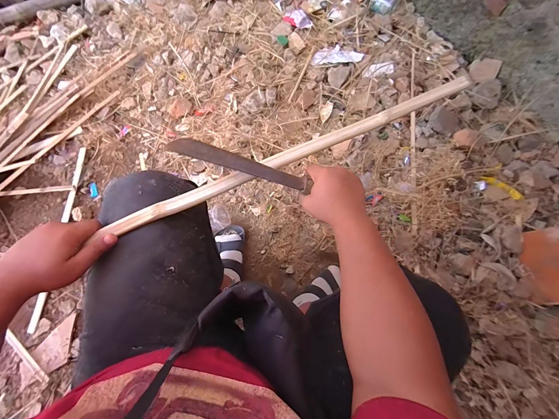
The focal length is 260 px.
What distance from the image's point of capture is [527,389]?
699mm

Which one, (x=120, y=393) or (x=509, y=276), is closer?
(x=120, y=393)

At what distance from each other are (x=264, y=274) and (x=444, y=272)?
1.739 ft

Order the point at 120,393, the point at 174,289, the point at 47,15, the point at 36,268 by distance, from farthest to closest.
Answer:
the point at 47,15 → the point at 174,289 → the point at 36,268 → the point at 120,393

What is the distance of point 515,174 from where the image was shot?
84.6 cm

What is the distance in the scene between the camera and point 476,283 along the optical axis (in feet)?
2.361

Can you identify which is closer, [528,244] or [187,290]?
[187,290]

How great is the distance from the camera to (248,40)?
3.209 ft

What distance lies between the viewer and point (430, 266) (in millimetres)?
738

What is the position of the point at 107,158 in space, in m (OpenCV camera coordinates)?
(-0.585, -0.174, 0.880)

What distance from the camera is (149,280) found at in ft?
1.263

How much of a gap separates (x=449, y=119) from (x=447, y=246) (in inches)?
16.80

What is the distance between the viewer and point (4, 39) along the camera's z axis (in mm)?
908

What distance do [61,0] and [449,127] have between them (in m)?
1.446

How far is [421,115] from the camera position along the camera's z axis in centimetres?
85.7

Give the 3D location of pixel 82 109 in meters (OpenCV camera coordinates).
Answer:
(-0.682, -0.347, 0.896)

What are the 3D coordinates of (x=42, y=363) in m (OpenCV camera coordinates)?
(-0.618, 0.403, 0.676)

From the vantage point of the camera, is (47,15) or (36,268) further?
(47,15)

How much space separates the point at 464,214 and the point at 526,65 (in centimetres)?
56.2

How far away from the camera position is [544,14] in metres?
0.762

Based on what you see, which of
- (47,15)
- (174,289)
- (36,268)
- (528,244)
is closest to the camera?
(36,268)

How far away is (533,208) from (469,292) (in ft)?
1.121

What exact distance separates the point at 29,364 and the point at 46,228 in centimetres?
63.0
